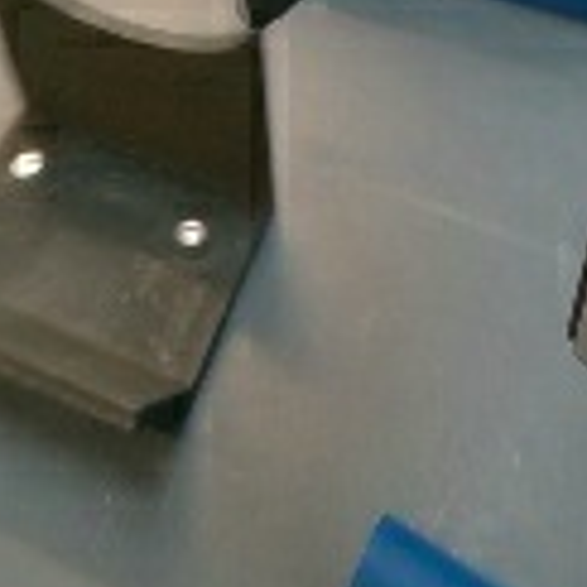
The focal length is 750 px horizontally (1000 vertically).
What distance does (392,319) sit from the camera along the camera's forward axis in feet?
0.971

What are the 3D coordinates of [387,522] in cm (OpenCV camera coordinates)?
(2.8, 5.1, 22.2)

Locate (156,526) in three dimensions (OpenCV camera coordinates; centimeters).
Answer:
(-4.6, 6.0, 26.4)

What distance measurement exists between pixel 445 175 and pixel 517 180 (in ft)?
0.106

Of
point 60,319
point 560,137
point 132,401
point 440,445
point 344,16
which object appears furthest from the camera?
point 344,16

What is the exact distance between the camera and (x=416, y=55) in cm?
36.4

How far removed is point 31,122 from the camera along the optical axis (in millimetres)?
342

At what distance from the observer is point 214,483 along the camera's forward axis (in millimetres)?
270

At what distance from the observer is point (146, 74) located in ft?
0.974

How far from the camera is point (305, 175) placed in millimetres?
332

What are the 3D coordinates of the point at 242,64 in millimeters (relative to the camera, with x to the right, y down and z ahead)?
(-17, -62, 273)

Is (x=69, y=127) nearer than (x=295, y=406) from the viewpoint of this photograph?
No

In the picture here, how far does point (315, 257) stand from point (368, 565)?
0.400ft

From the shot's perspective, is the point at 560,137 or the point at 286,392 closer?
the point at 286,392

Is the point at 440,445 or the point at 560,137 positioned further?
the point at 560,137

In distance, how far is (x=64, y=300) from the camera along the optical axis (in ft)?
0.982

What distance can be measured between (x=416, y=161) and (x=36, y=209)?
0.160 meters

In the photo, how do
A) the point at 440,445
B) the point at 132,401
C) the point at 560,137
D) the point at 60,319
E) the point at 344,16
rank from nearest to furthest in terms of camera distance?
the point at 132,401
the point at 440,445
the point at 60,319
the point at 560,137
the point at 344,16

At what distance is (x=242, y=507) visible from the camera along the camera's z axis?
26.5 centimetres

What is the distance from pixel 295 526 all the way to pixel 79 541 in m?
0.073

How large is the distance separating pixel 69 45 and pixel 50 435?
11.4 cm

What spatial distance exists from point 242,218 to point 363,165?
0.192 ft

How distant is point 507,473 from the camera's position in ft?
0.865
